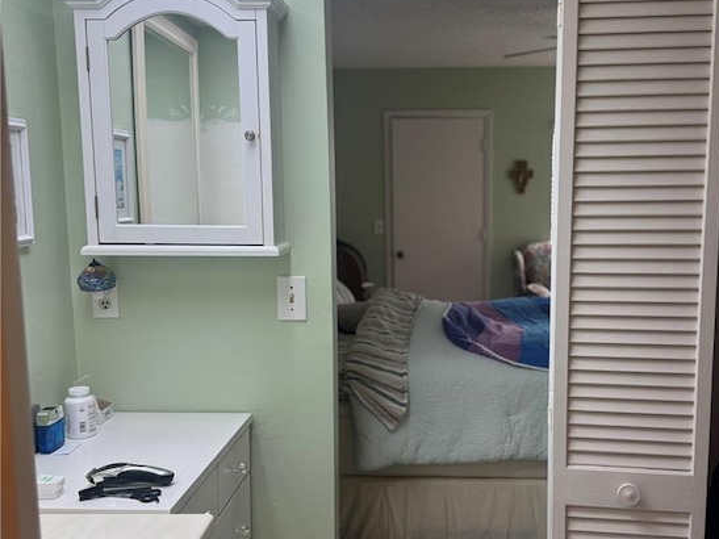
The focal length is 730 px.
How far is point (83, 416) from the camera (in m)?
1.883
